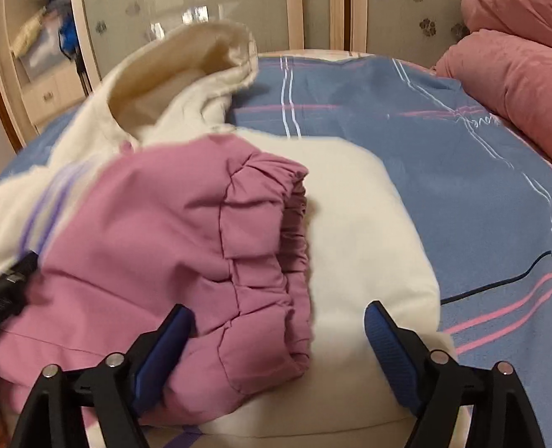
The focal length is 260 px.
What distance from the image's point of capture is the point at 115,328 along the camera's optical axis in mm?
85

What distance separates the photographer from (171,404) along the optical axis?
6.9cm

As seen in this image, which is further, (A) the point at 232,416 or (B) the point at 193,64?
(B) the point at 193,64

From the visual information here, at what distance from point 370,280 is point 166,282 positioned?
0.088m

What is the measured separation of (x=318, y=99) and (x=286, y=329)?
0.389 meters

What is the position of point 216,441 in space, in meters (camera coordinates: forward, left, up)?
(0.074, 0.024, -0.087)

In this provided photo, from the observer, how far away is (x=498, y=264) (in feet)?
0.477

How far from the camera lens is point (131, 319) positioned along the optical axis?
0.090 metres

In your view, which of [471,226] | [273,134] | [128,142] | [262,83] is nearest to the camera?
[471,226]

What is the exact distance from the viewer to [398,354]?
0.234ft

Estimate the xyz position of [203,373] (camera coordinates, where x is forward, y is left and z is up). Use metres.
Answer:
(0.077, 0.026, -0.052)

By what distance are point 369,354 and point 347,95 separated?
426mm

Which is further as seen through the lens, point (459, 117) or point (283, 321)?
point (459, 117)

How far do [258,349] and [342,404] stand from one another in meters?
0.041

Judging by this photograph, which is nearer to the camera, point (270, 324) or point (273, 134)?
point (270, 324)

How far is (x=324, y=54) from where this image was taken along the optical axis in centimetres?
66.6

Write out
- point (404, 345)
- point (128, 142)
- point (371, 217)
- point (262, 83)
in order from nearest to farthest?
point (404, 345)
point (371, 217)
point (128, 142)
point (262, 83)

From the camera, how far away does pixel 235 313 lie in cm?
9.2

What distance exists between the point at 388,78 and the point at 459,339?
552 millimetres

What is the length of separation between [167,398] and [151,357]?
19 mm

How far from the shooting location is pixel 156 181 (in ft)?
0.314

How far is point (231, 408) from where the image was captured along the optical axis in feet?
0.256

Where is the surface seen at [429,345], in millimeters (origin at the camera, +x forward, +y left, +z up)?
(80, -61, -47)
